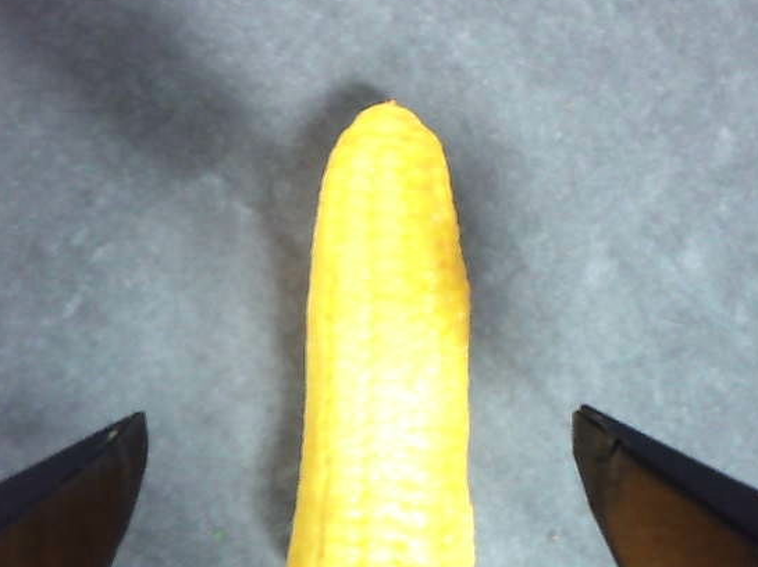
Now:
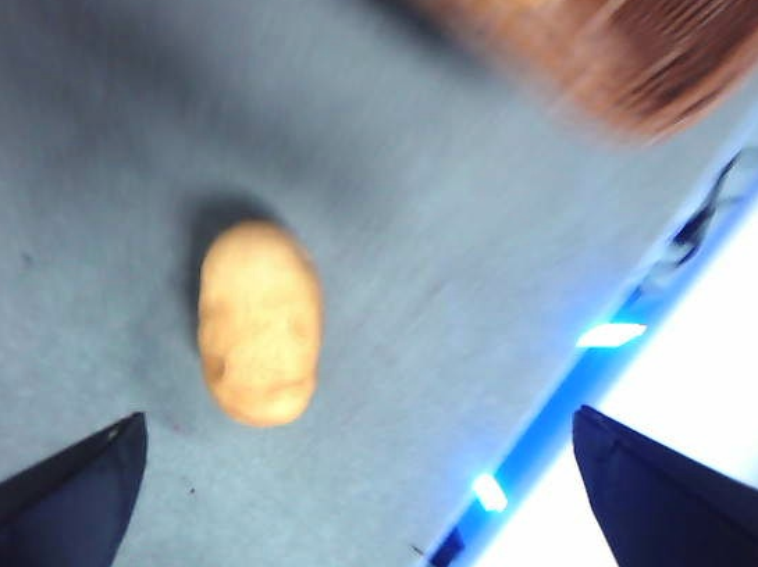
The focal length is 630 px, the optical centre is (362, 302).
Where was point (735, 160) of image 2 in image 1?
out of view
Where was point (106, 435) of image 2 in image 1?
on the gripper
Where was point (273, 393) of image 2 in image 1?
out of view
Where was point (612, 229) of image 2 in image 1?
out of view
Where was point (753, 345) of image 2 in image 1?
out of view
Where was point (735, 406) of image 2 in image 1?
out of view
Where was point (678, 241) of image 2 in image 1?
out of view
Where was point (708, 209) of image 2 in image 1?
out of view
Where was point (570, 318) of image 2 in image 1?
out of view
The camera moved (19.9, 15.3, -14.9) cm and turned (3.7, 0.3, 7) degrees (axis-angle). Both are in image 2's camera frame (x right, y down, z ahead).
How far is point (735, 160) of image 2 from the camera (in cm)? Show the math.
In image 1: out of view, so can't triangulate
Depth by eye ≈ 37.1 cm
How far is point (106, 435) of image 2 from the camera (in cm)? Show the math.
In image 1: it moves with the camera, so can't triangulate
Depth by eye ≈ 10.7 cm
